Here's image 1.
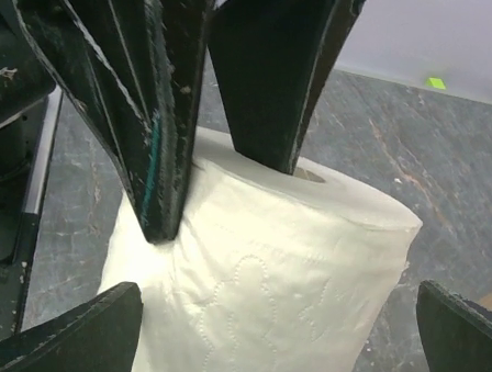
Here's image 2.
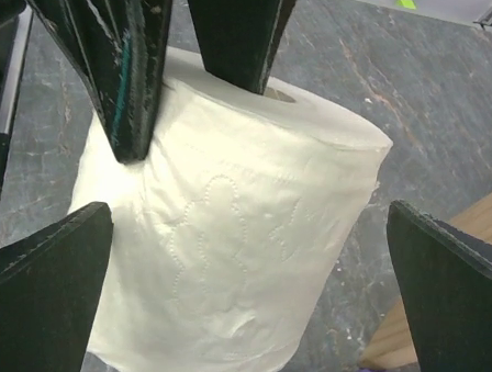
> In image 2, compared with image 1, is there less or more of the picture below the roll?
More.
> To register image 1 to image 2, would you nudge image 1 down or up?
Up.
